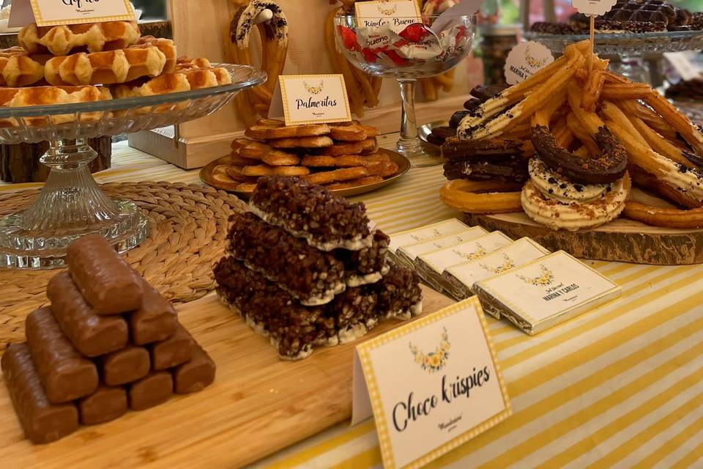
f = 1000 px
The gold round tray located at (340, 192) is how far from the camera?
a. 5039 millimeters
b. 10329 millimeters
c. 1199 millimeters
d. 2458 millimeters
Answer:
c.
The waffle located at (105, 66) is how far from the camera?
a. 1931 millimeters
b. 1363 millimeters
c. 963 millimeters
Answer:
c.
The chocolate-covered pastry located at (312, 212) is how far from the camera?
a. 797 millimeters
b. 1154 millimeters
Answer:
a.
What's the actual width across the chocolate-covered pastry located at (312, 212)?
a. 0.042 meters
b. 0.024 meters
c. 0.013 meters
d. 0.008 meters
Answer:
a.
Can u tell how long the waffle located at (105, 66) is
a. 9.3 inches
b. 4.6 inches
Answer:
b.
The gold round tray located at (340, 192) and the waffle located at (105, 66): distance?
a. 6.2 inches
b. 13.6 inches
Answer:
b.
